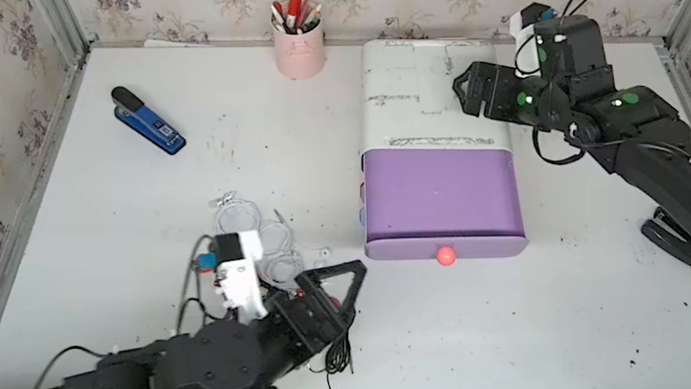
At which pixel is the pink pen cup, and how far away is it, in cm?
(300, 53), 111.6 cm
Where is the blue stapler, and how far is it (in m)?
(131, 110), 1.071 m
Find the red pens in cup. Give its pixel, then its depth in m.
(293, 15), 1.131 m
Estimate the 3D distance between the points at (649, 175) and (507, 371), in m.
0.425
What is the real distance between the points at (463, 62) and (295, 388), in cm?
49.7
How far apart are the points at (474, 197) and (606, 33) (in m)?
0.625
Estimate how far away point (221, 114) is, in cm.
111.4
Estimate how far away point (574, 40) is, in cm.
63.1
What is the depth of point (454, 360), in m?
0.857
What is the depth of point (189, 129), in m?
1.103
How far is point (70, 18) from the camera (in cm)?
119.5
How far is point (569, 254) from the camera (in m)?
0.954
